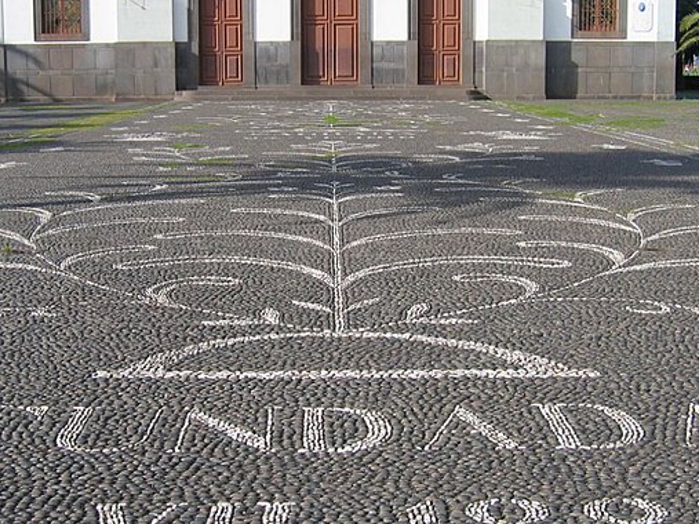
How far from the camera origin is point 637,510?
392cm

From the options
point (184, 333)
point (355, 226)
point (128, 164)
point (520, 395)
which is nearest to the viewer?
point (520, 395)

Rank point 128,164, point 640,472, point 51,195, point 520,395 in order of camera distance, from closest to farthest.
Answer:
point 640,472 < point 520,395 < point 51,195 < point 128,164

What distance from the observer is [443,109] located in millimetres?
32433

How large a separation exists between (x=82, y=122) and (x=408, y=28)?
54.3 feet

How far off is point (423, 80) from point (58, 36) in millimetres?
11153

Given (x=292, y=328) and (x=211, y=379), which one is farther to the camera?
(x=292, y=328)

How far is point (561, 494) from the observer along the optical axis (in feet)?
13.4

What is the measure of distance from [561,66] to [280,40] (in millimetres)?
8519

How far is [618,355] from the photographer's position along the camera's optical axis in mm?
5904

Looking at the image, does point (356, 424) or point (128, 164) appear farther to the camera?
point (128, 164)

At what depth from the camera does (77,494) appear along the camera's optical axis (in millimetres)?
4075

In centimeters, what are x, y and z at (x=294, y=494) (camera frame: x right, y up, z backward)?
(-17, -70, -407)

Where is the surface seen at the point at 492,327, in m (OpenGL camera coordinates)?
(0.68, -0.31, -6.44)

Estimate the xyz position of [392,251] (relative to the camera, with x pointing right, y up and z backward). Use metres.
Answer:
(0.27, 0.07, -8.68)

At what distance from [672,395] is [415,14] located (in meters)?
36.5

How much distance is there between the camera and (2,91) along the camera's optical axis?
4093 cm

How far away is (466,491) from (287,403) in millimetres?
1155

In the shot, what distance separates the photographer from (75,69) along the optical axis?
40827 mm

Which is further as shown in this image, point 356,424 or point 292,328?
point 292,328

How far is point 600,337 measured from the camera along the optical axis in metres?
6.25

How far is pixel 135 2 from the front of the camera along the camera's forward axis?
40114mm

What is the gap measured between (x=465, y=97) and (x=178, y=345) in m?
34.2
